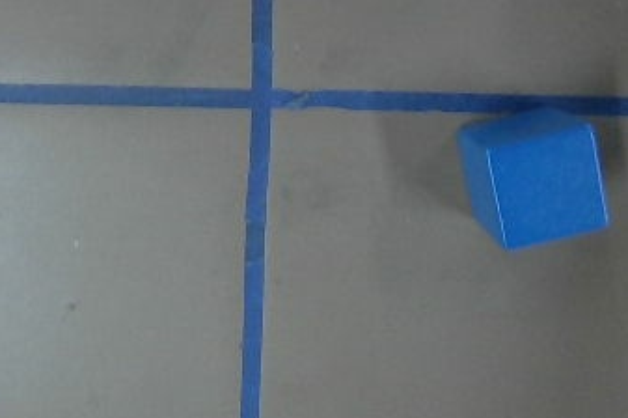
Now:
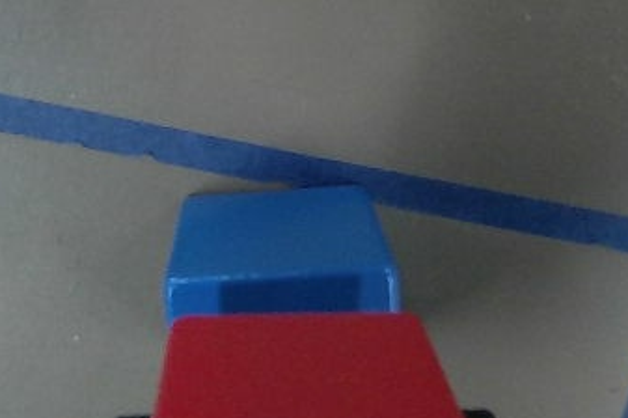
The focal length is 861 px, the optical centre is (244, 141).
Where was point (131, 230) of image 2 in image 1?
[431, 152]
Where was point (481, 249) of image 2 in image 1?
[617, 129]
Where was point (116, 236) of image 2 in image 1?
[424, 157]
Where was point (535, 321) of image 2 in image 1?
out of view
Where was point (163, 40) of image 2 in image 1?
[438, 47]
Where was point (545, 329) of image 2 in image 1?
out of view
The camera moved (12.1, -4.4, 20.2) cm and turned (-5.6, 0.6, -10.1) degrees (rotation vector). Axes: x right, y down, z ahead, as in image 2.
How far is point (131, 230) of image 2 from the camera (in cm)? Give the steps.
Match in image 1: (431, 152)
Lens distortion: small
Without the rotation = (431, 152) rotated by (5.6, -0.6, 10.1) degrees = (425, 100)
Parallax in x = 425 - 131 = 294 px
Pixels from centre = 425 - 244 = 181 px
Depth = (focal length · move right - pixels from centre · move ahead) / parallax = (861 · 12.1 - 181 · 20.2) / 294 = (10418.1 - 3656.2) / 294 = 6761.9 / 294 = 23.0 cm
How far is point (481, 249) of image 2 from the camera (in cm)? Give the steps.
Match in image 1: (617, 129)
Lens distortion: small
Without the rotation = (617, 129) rotated by (5.6, -0.6, 10.1) degrees = (611, 110)
Parallax in y = 110 - 249 = -139 px
Pixels from centre = 110 - 141 = -31 px
Depth = (focal length · move down - pixels from centre · move ahead) / parallax = (861 · (-4.4) - (-31) · 20.2) / (-139) = (-3788.4 - (-626.2)) / (-139) = -3162.2 / (-139) = 22.7 cm
